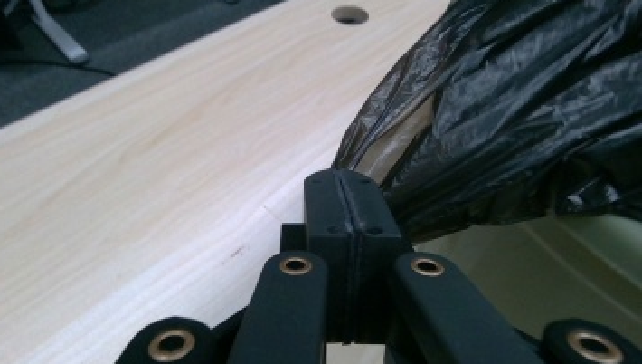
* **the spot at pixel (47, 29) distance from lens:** 156.2 centimetres
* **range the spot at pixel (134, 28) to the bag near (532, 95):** 189.8 centimetres
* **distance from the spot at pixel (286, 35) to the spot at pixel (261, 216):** 26.7 centimetres
